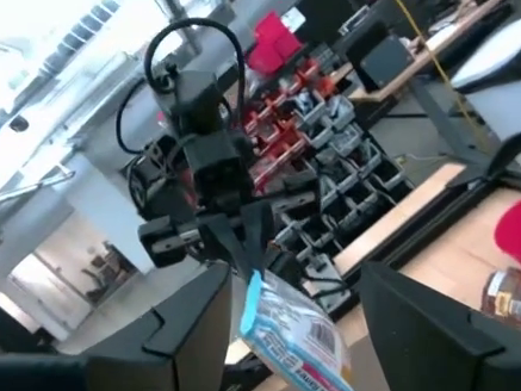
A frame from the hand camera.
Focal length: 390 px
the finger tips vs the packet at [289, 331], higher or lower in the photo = Higher.
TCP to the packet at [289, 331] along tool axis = 13.9 centimetres.
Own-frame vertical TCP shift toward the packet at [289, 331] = Down.
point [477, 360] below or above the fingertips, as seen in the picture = Below.
